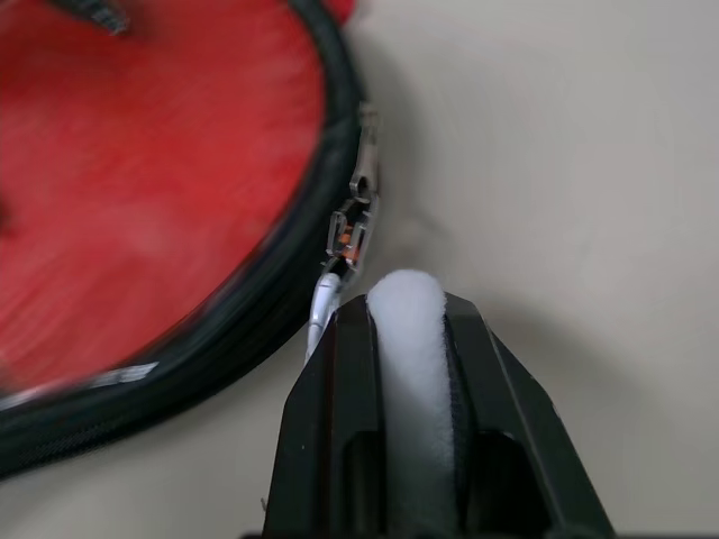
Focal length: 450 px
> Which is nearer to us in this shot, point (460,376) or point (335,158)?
That would be point (460,376).
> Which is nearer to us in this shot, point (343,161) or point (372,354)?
That would be point (372,354).
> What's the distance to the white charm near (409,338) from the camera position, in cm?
Around 7.4 cm.
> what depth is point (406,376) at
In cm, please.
7.1 cm from the camera.
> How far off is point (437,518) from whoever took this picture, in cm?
6.3 cm from the camera.
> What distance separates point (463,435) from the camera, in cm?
The camera is 6.2 cm from point (463,435).
